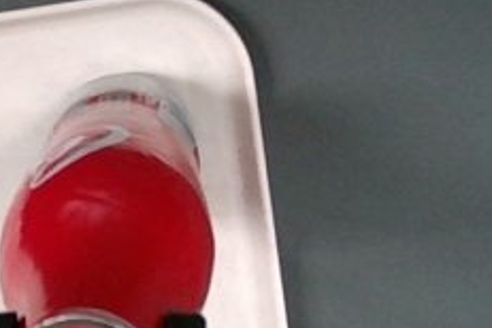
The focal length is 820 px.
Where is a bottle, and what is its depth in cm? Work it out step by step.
Location: (105, 250)
Edge pixels: (4, 299), (198, 309)
Apparent span = sqrt((198 - 4)^2 + (309 - 299)^2) = 194 px
Actual span ≈ 4.0 cm
Depth = focal length * actual span / apparent span = 820 * 4.0 / 194 = 16.9 cm
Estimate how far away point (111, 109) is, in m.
0.25
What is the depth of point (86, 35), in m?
0.30
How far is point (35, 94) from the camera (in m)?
0.31
